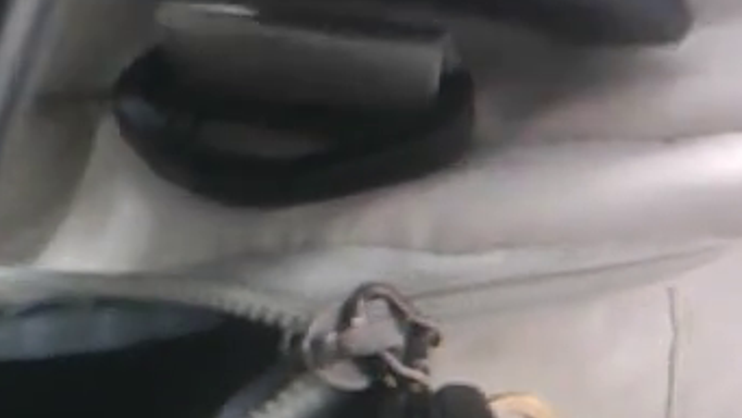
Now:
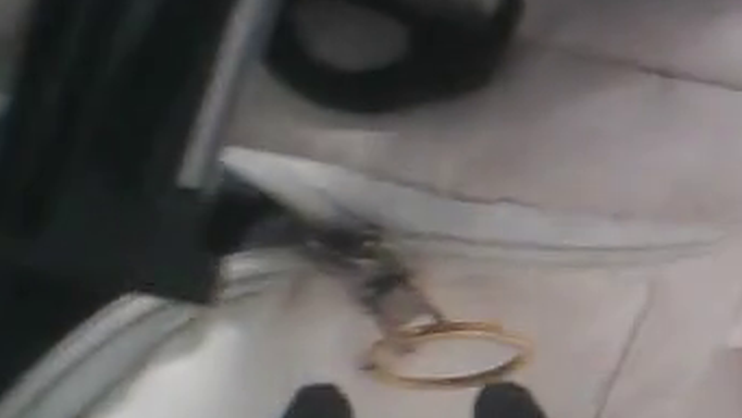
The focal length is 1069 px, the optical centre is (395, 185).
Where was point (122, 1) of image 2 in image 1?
moved
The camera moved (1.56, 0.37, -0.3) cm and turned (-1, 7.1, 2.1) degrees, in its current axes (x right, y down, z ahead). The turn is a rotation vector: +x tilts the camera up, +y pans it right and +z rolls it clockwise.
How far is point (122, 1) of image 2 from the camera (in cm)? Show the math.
Match in image 1: it moved, so can't triangulate
Depth by eye: about 9.0 cm
